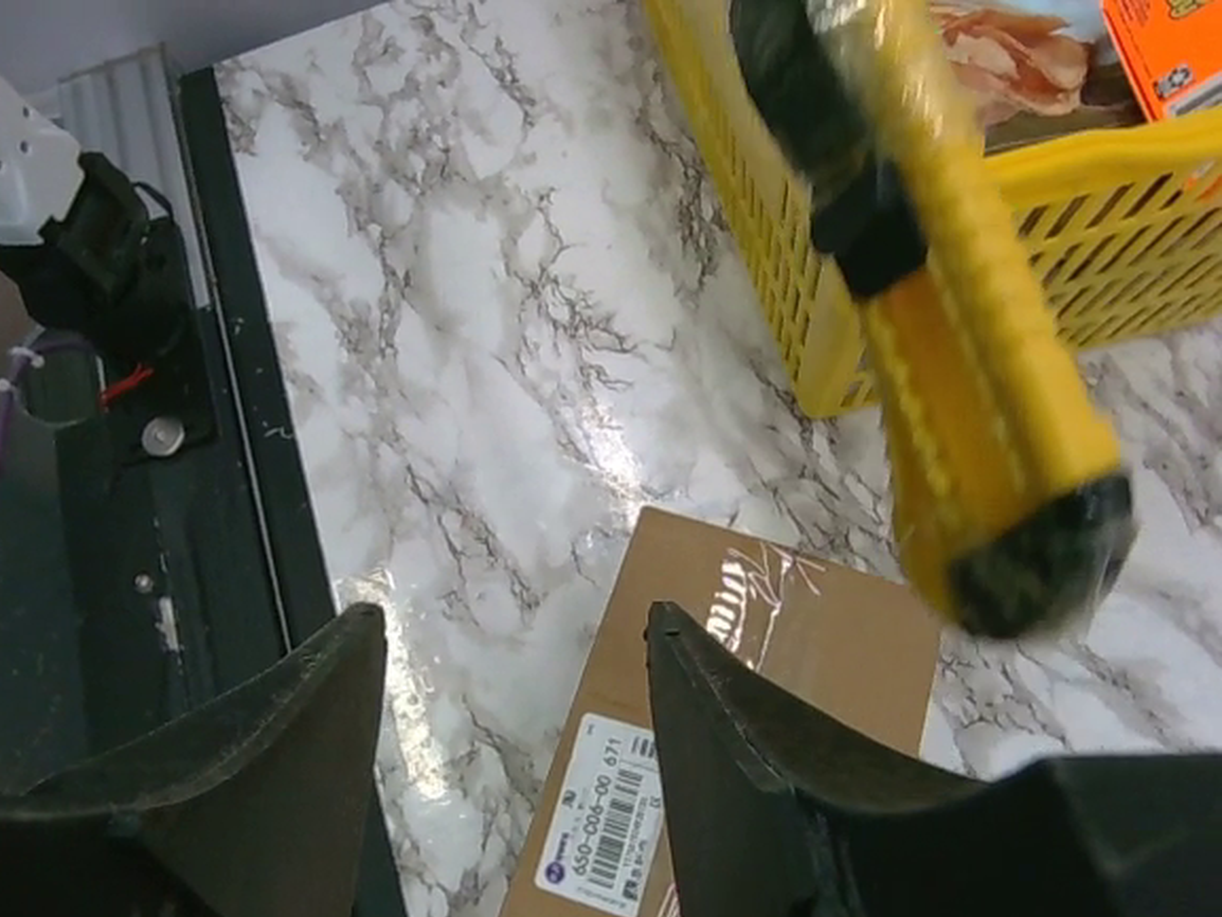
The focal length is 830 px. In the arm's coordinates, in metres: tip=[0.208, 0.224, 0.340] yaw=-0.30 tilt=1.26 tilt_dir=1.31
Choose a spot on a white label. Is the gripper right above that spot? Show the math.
White label: at (608, 814)
Going straight down, the gripper lands at: (591, 758)
Error right in the image ≈ 0.007 m
Error up in the image ≈ -0.023 m
Image right, in the arm's axes = (cos(yaw), sin(yaw)) = (cos(-0.30), sin(-0.30)) = (0.955, -0.296)
Image up, in the arm's axes = (-sin(yaw), cos(yaw)) = (0.296, 0.955)
Move = error right · image right + error up · image up = 0.007 · (0.955, -0.296) + (-0.023) · (0.296, 0.955) = (0.000, -0.024) m
New position = tip + move = (0.208, 0.224) + (0.000, -0.024) = (0.208, 0.200) m
Distance to move = √(0.000² + (-0.024)²) = 0.024 m
Lined up (within 0.02 m)? 0.024 ≥ 0.02, so no
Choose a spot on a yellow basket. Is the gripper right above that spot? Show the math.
Yellow basket: at (1117, 210)
Going straight down, the gripper lands at: (591, 758)
Error right in the image ≈ 0.223 m
Error up in the image ≈ 0.198 m
Image right, in the arm's axes = (cos(yaw), sin(yaw)) = (cos(-0.30), sin(-0.30)) = (0.955, -0.296)
Image up, in the arm's axes = (-sin(yaw), cos(yaw)) = (0.296, 0.955)
Move = error right · image right + error up · image up = 0.223 · (0.955, -0.296) + 0.198 · (0.296, 0.955) = (0.272, 0.123) m
New position = tip + move = (0.208, 0.224) + (0.272, 0.123) = (0.480, 0.347) m
Distance to move = √(0.272² + 0.123²) = 0.299 m
Lined up (within 0.02 m)? 0.299 ≥ 0.02, so no
